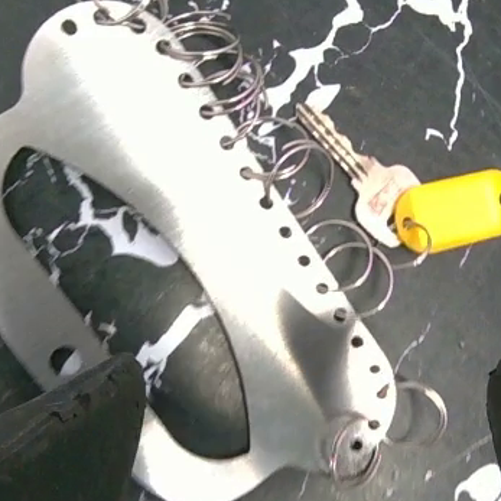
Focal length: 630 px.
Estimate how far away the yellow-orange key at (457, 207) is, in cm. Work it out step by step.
True span ≈ 2.2 cm
Edges: (450, 178), (467, 244)
Span in pixels = √((467 - 450)² + (244 - 178)²) = 68 px
Distance from the camera = focal length × true span / span in pixels = 630 × 2.2 / 68 = 20.4 cm
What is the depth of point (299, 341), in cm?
18.7
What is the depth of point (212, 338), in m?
0.184
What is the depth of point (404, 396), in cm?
20.2
